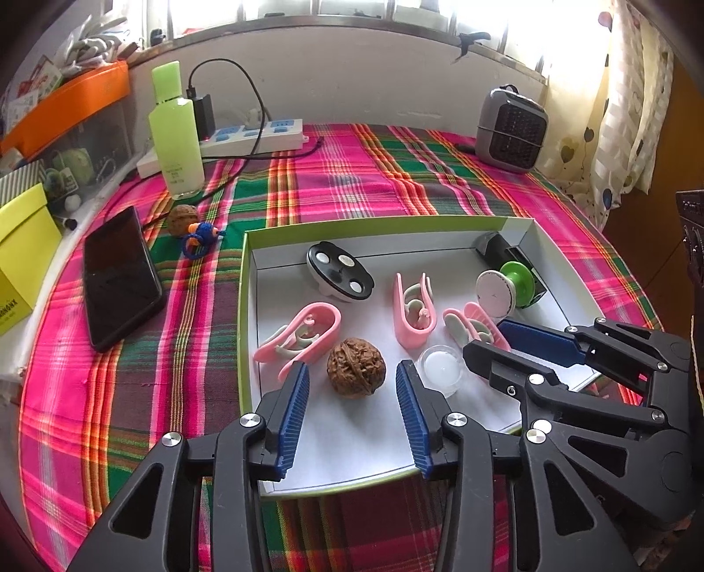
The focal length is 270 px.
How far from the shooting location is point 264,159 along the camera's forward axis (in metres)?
0.28

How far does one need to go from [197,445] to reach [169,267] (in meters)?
0.17

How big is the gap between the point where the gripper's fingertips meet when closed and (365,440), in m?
0.04

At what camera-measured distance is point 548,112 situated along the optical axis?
433 millimetres

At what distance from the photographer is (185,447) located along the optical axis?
6.3 centimetres

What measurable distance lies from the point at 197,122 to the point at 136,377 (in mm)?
329

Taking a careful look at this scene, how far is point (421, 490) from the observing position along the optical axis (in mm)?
108

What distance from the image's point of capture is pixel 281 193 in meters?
0.24

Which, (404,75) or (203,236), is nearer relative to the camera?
(203,236)

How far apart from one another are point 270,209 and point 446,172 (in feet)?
0.76

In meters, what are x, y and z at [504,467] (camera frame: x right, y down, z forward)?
(0.047, 0.052, 0.062)

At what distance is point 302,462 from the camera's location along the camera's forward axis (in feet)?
0.37

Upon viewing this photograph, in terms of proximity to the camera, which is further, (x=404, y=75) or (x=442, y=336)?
(x=404, y=75)

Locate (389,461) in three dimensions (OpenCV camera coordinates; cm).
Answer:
(1.9, 8.0, 11.6)

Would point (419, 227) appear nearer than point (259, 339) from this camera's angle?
No

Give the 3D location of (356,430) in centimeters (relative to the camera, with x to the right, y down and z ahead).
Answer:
(0.2, 6.6, 12.5)

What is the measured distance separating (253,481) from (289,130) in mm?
370

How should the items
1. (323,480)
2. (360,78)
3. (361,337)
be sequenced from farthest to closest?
(360,78) > (361,337) > (323,480)

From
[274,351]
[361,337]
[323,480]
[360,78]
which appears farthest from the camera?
[360,78]

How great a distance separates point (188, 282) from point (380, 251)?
14.5cm

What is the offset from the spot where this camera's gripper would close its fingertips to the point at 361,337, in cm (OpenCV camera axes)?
(0.6, -1.2, 2.7)

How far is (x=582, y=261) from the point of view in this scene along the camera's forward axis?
23.3cm

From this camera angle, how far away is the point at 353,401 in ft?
0.44

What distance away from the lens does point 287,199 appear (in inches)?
9.44

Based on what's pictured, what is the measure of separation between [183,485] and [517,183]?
471 mm

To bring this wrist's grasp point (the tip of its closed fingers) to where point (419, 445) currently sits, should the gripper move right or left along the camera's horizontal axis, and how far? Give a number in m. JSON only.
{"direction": "right", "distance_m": 0.022}

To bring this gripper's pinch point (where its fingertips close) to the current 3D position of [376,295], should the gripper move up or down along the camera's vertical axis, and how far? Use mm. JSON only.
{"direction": "up", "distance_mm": 37}
